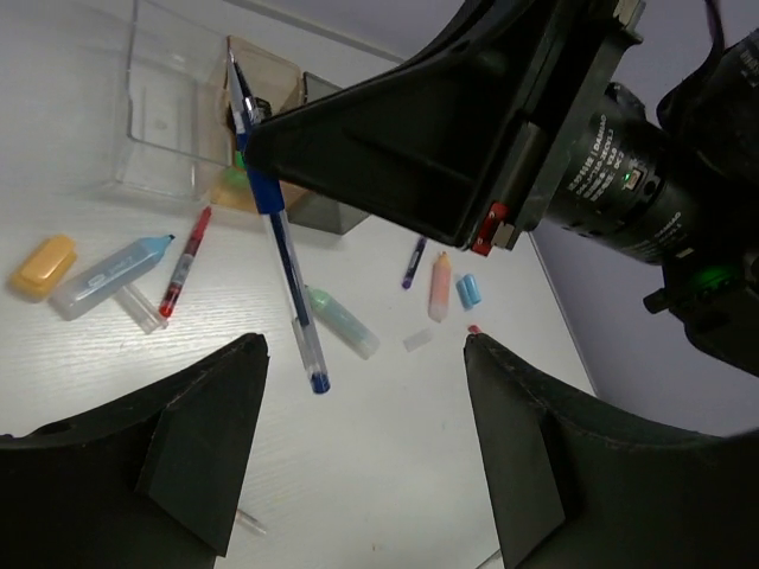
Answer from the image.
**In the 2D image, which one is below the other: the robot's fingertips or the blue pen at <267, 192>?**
The robot's fingertips.

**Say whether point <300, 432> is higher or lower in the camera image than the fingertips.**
Lower.

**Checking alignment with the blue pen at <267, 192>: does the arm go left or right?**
Left.

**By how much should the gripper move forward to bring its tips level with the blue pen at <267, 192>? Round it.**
Approximately 5 cm.

